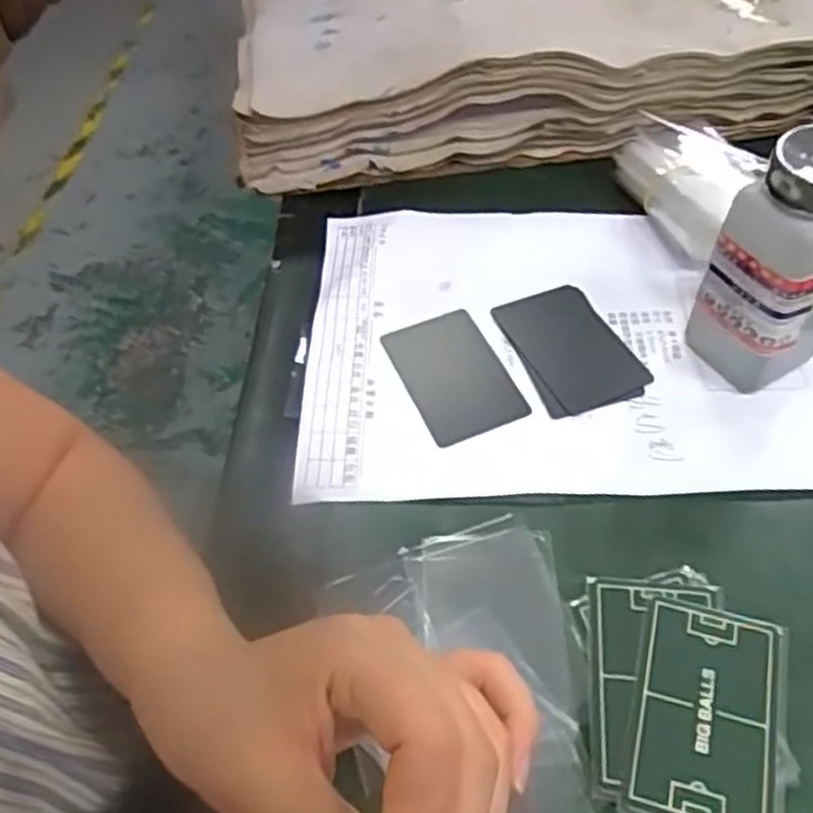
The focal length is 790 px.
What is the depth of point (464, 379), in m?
0.432
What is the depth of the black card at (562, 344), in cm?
44.6
